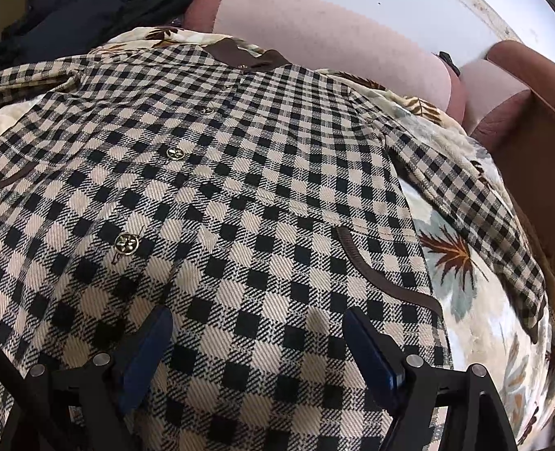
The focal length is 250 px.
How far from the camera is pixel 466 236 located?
0.253 meters

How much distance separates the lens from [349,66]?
1.616 ft

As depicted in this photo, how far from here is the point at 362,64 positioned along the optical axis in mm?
486

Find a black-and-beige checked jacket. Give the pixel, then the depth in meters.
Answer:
(221, 187), 0.182 meters

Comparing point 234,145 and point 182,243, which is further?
point 234,145

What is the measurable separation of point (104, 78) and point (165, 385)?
34.8cm

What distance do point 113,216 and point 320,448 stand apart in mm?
173

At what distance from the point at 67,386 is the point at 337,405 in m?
0.122

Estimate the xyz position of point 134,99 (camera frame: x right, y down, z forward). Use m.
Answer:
(-0.153, -0.142, 0.217)

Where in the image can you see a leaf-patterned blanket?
(465, 285)

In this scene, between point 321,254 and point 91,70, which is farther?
point 91,70

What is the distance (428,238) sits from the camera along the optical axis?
234mm

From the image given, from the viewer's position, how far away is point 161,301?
116 mm

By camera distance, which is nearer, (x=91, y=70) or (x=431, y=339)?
(x=431, y=339)

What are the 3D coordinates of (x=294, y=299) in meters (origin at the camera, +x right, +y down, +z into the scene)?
(0.010, 0.042, 0.139)

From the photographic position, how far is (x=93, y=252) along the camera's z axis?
0.359ft

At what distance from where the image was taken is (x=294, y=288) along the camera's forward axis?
145 millimetres

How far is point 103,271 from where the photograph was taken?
0.354 feet

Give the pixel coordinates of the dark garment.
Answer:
(70, 12)

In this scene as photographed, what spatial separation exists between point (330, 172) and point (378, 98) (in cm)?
35.0
